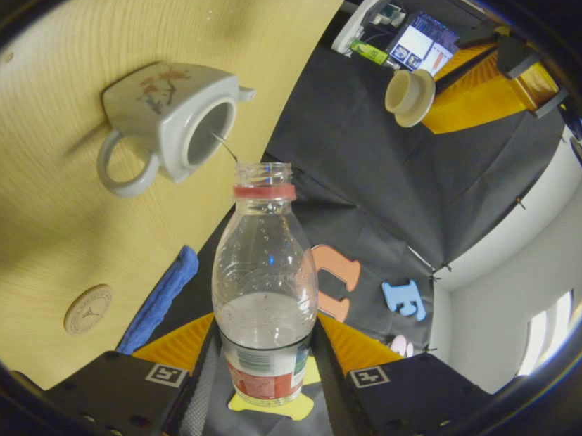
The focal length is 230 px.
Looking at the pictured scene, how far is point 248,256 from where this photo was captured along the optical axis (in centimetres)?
9.9

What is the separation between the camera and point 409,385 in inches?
2.13

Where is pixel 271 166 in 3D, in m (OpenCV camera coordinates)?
(-0.008, -0.026, 0.101)

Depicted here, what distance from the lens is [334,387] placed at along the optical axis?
70 millimetres

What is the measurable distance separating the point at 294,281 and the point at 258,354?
0.161ft

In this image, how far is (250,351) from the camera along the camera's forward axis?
9.8 cm

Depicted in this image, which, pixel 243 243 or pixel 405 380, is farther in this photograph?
pixel 243 243

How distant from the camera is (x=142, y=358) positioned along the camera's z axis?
6.7 centimetres

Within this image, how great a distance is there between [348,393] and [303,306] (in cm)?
5.3

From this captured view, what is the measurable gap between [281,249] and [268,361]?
68mm

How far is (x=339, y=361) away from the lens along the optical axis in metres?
0.081

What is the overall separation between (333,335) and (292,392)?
66 millimetres

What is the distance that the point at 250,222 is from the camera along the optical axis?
10.3cm

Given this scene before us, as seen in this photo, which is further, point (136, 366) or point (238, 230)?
point (238, 230)

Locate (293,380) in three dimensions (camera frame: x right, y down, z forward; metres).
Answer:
(0.005, 0.113, 0.109)

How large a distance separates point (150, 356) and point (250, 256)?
0.238 ft

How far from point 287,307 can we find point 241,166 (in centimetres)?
7.6

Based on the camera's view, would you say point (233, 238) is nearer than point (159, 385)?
No

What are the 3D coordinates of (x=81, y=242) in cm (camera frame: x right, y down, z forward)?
(-18.0, 2.0, 13.9)

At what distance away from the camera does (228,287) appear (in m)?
0.100

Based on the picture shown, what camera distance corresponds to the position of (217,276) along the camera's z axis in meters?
0.104
